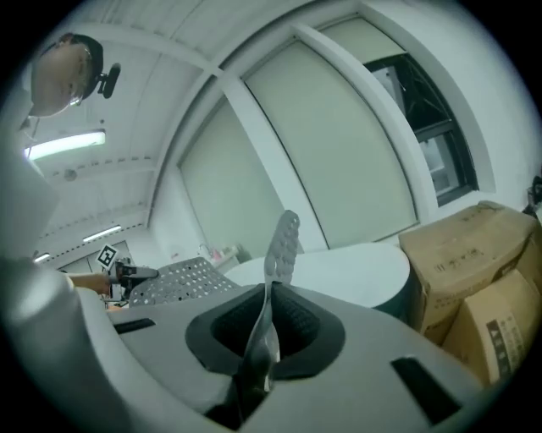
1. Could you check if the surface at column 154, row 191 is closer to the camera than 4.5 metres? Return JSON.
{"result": true}
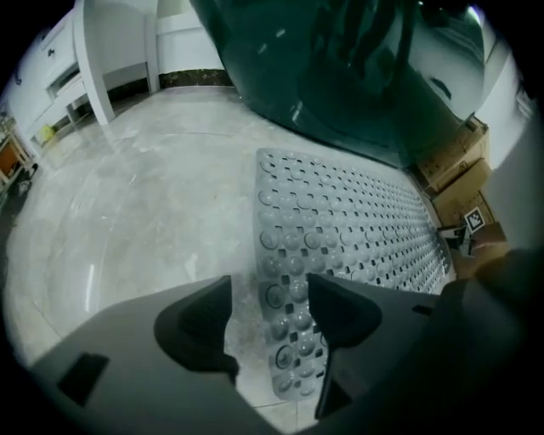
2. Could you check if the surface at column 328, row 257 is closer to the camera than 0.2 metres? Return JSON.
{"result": true}
